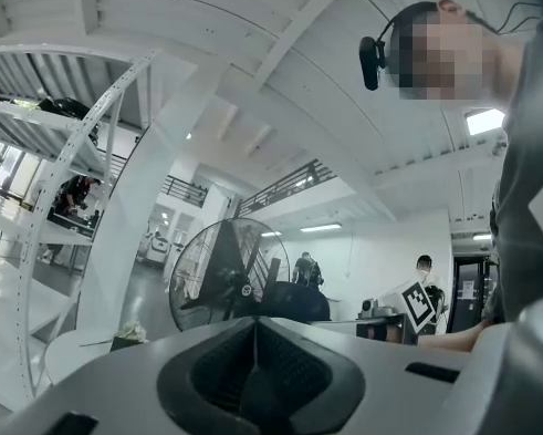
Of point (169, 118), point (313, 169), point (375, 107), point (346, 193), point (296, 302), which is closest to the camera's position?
point (296, 302)

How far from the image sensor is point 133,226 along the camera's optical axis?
0.78 metres

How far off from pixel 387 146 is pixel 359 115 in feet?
1.77

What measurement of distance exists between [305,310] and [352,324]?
58.8cm

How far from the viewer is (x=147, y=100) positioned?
0.76 meters

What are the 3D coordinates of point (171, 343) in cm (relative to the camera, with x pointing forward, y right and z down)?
(5.8, -4.6, 6.0)

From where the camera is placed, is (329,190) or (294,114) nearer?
(294,114)

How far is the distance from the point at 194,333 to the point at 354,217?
395.1 cm

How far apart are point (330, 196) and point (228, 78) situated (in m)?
2.31

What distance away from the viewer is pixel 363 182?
7.162ft

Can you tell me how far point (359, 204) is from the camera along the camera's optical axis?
9.941 ft

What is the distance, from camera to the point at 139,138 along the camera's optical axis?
34.98 inches

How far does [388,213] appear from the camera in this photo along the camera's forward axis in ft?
8.57

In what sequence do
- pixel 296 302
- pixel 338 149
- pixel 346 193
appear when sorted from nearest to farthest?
pixel 296 302 → pixel 338 149 → pixel 346 193

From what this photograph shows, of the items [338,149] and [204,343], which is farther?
[338,149]

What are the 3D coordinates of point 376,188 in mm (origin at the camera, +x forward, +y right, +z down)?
(2248, 1508, -429)

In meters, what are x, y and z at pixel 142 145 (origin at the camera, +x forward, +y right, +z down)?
(0.844, -0.799, -0.479)

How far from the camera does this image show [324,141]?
1.88 meters

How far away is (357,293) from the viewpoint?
9.300 ft

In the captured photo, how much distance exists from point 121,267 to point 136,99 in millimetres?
1001

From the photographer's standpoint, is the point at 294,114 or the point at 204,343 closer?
the point at 204,343

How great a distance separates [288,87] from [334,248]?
323.1cm

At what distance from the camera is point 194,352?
0.181 ft
